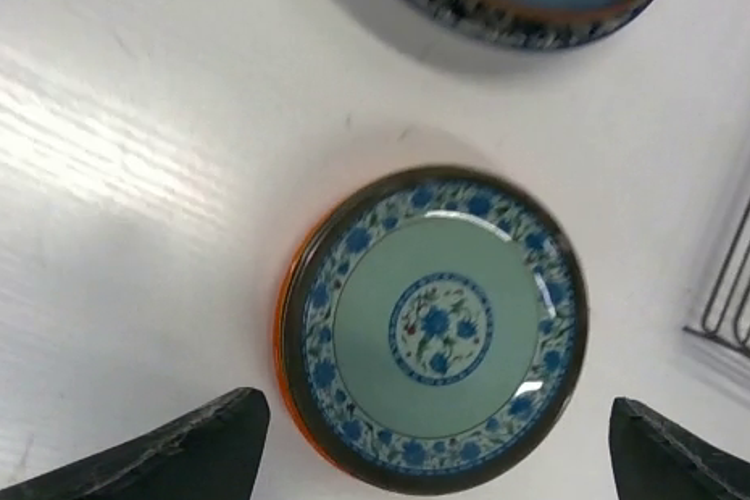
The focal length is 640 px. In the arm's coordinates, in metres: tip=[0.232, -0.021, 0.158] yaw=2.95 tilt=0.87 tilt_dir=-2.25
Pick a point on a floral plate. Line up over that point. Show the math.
Floral plate: pixel (434, 328)
Where the gripper would land: (297, 338)
Error right in the picture ≈ 0.066 m
Error up in the picture ≈ -0.001 m
Picture right, in the arm's axes = (cos(yaw), sin(yaw)) = (cos(2.95), sin(2.95)) = (-0.982, 0.190)
Picture up, in the arm's axes = (-sin(yaw), cos(yaw)) = (-0.190, -0.982)
Move = error right × picture right + error up × picture up = 0.066 × (-0.982, 0.190) + (-0.001) × (-0.190, -0.982) = (-0.065, 0.014) m
New position = tip + move = (0.232, -0.021) + (-0.065, 0.014) = (0.167, -0.007) m
Distance to move = √((-0.065)² + 0.014²) = 0.066 m
Lined up before moving (within 0.02 m)? 0.066 ≥ 0.02, so no
